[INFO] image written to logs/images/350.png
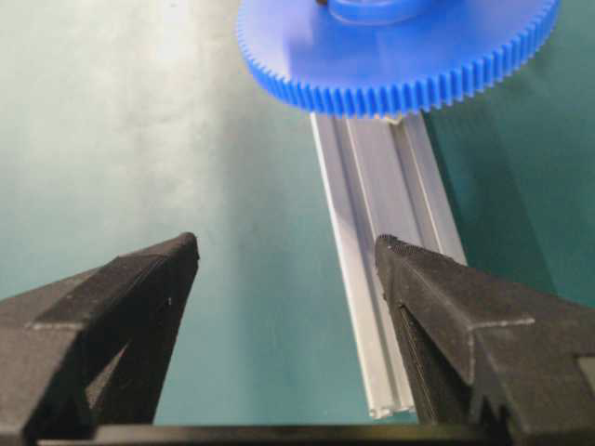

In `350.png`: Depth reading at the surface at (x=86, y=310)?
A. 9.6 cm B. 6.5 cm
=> A. 9.6 cm
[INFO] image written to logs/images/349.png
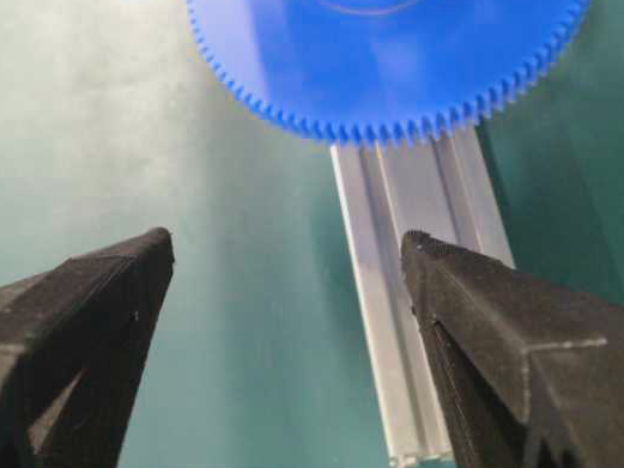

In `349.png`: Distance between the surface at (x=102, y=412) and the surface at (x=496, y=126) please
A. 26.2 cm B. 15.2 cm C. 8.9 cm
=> A. 26.2 cm
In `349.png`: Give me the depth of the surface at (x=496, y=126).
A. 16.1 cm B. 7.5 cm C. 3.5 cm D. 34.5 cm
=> D. 34.5 cm
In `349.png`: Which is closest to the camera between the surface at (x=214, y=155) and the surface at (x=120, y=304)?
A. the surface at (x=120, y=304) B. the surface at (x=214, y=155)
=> A. the surface at (x=120, y=304)
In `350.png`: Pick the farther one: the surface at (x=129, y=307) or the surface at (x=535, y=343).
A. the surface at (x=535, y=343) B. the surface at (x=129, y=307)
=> B. the surface at (x=129, y=307)
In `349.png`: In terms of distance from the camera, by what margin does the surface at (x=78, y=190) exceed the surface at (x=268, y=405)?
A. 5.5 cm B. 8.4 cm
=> A. 5.5 cm
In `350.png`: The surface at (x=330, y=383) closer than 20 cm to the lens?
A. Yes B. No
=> B. No
